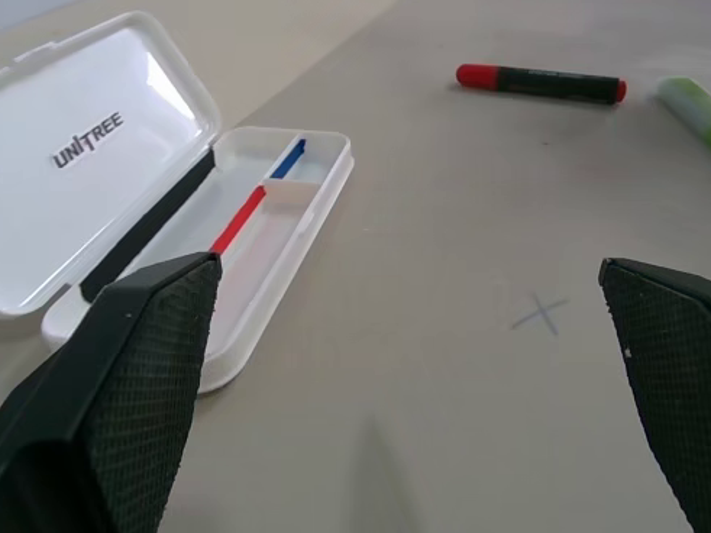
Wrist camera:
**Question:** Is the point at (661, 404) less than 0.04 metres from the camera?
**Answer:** no

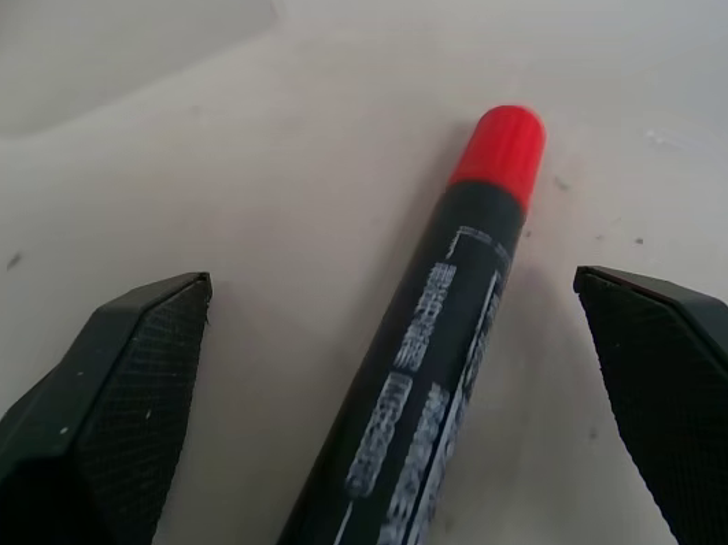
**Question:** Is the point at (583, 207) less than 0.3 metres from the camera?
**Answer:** yes

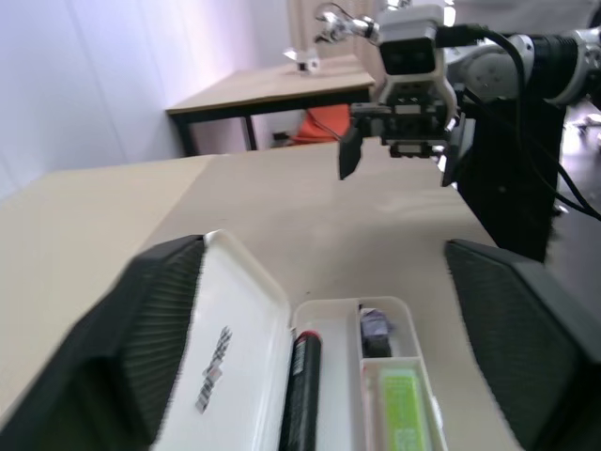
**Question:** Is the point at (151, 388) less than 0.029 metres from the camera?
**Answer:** no

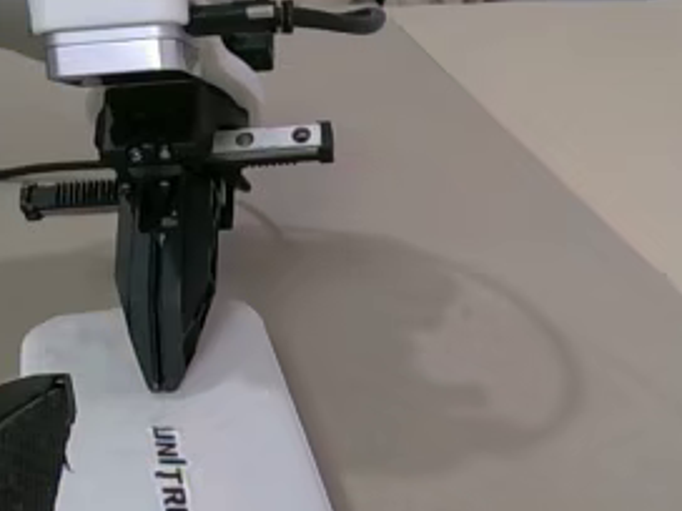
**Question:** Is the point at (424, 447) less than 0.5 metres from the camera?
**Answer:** yes

